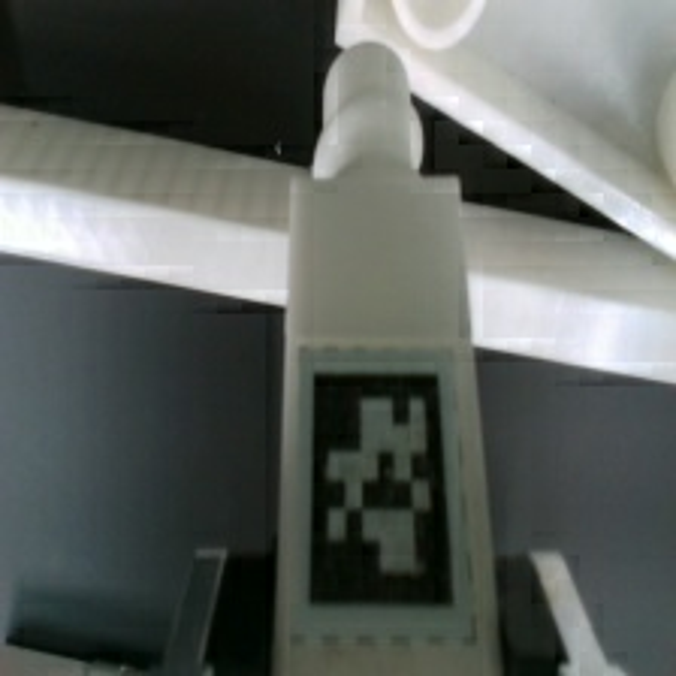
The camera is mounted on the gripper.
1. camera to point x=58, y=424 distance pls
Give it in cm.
It's about 27.0 cm away.
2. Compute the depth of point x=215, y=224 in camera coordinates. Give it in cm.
Looks like 18.1 cm.
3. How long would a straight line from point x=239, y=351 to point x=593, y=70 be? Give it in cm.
Around 17.2 cm.
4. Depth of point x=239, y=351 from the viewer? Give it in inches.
9.6 in or so.
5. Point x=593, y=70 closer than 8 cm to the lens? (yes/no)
no
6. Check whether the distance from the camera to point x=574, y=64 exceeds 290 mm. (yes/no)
no
